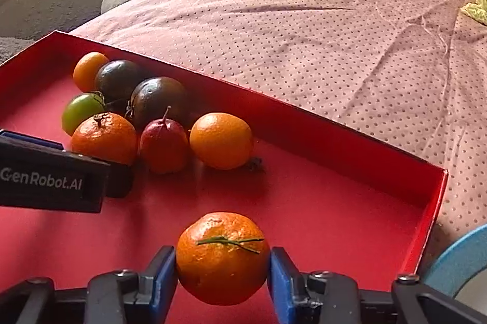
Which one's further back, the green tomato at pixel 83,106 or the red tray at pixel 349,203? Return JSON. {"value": "green tomato"}
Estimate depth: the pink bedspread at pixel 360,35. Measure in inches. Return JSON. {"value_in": 12.4}
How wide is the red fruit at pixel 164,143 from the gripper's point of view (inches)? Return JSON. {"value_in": 1.2}
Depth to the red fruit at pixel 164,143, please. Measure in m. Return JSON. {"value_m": 0.218}
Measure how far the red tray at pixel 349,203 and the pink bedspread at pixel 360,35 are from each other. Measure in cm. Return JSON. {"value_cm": 18.2}
